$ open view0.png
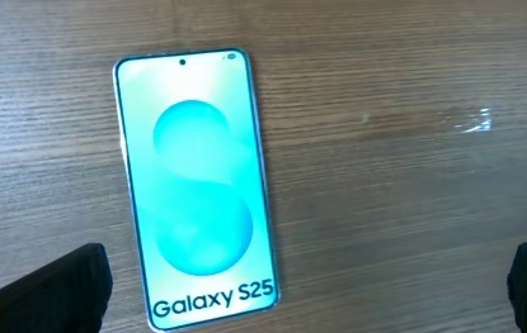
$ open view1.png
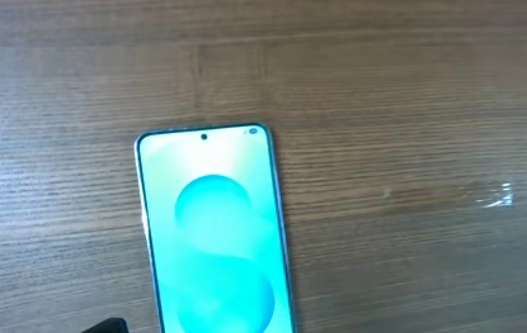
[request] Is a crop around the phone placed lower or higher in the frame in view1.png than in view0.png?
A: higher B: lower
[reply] B
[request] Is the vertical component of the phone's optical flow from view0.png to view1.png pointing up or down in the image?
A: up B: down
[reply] B
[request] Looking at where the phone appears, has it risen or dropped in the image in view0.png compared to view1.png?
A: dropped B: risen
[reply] B
